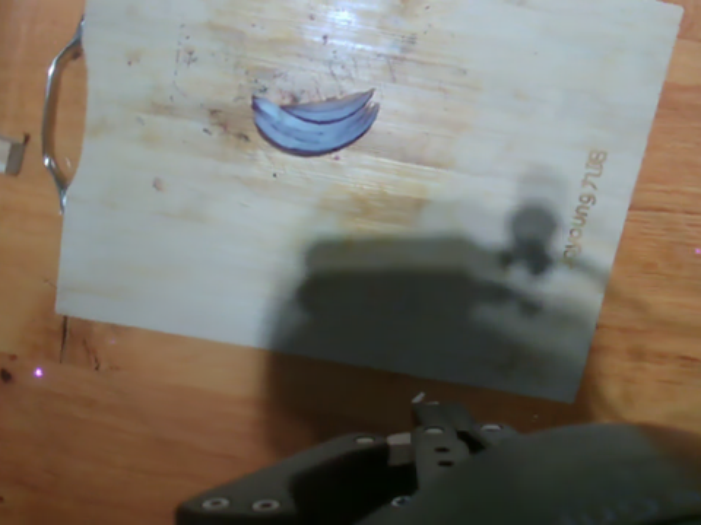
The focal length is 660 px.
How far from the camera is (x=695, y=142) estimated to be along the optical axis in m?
0.398

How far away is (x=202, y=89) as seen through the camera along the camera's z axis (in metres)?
0.381

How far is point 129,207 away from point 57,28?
0.378 feet

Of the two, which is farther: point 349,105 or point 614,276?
point 614,276

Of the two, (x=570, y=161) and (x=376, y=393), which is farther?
(x=376, y=393)

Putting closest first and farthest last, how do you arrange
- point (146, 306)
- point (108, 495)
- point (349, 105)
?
1. point (349, 105)
2. point (146, 306)
3. point (108, 495)

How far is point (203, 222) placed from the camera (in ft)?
1.302

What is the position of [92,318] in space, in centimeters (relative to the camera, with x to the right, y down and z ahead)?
(-16.3, 3.6, 41.2)

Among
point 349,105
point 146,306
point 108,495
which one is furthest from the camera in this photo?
point 108,495

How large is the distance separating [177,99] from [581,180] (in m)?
0.241

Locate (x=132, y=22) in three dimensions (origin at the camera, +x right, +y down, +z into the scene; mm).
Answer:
(-125, -137, 375)

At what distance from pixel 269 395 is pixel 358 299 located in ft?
0.295

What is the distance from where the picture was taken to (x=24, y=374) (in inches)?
16.92

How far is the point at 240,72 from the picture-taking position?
0.380 meters

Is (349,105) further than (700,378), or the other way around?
(700,378)

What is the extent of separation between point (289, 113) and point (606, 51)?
18.2 centimetres

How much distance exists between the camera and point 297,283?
405 millimetres

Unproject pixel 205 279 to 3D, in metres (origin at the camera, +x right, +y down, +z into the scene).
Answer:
(-0.090, 0.010, 0.405)

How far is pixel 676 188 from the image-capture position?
1.326ft

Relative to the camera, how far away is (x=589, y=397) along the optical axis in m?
0.431

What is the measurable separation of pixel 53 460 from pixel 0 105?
234 mm

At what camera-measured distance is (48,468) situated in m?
0.443

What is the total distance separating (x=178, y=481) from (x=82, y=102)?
0.255 metres
